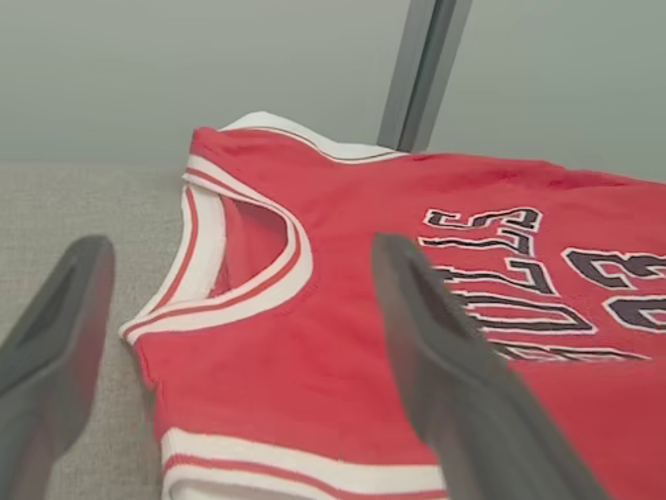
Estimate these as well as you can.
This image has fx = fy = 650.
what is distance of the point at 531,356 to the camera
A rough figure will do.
The camera is 27 centimetres from the point at 531,356.

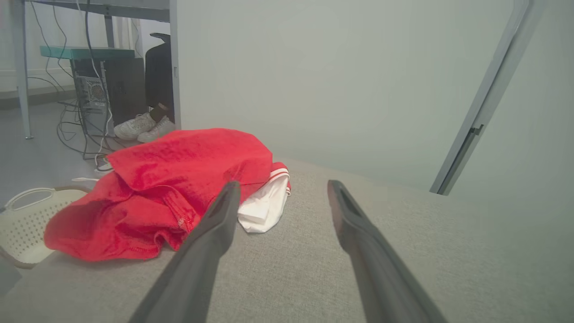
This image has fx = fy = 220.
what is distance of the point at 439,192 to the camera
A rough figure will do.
The camera is 77 centimetres from the point at 439,192.

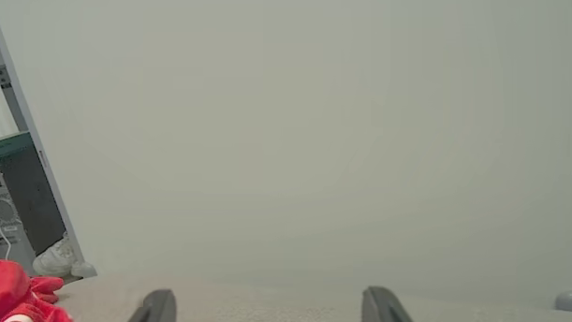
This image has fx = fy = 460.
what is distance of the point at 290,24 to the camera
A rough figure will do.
The camera is 69 centimetres from the point at 290,24.

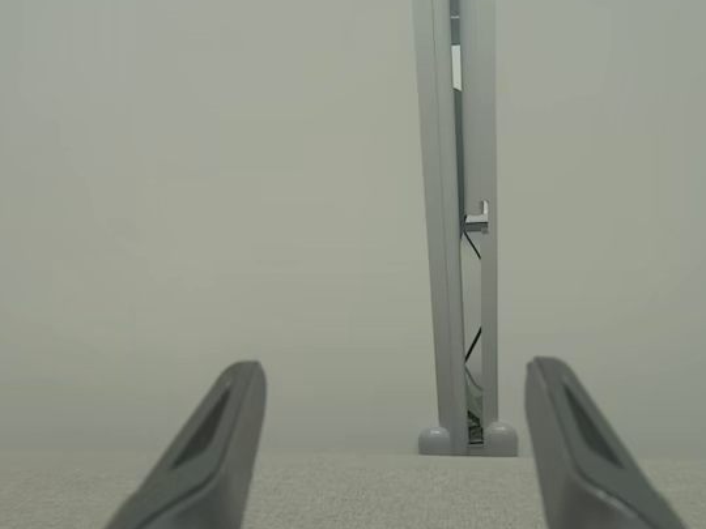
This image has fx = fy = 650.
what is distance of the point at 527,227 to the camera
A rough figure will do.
The camera is 67 centimetres from the point at 527,227.

